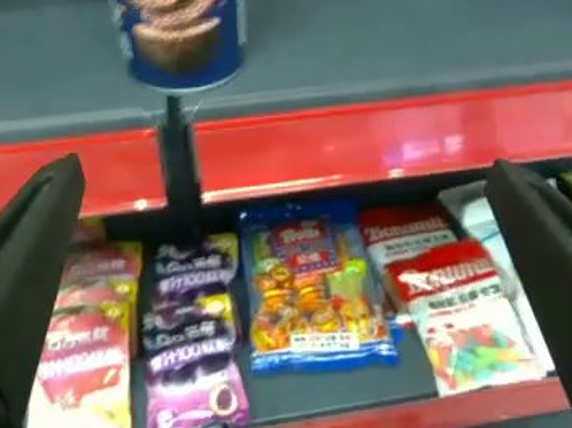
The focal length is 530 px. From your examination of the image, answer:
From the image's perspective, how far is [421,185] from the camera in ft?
2.575

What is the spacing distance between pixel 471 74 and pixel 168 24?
15.6 centimetres

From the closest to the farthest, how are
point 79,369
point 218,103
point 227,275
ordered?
point 218,103 → point 79,369 → point 227,275

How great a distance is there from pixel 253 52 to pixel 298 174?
0.268 feet

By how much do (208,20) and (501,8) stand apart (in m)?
0.198

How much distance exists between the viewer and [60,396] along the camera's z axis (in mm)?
563

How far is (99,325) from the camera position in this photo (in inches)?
23.57

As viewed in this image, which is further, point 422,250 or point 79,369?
point 422,250

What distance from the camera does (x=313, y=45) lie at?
30.4 centimetres

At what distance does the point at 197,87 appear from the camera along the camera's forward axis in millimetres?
268

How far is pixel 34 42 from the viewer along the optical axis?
0.307m

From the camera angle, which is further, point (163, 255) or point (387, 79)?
point (163, 255)

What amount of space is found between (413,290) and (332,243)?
11.4 centimetres

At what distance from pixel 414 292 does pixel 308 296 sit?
0.126 m

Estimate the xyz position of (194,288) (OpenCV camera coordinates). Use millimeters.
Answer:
(-116, 94, 657)

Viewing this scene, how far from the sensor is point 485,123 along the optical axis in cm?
27.8

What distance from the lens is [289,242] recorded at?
0.683 m

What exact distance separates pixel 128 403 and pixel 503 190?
1.743 ft

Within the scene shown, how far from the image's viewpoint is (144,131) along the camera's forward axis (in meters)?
0.254

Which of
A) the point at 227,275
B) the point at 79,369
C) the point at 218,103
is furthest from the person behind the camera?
the point at 227,275

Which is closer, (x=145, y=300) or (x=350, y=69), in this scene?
(x=350, y=69)

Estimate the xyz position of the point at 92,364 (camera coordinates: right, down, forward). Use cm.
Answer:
(-21.6, 16.8, 57.7)

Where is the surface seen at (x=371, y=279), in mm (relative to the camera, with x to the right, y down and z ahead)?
(103, 80, 659)
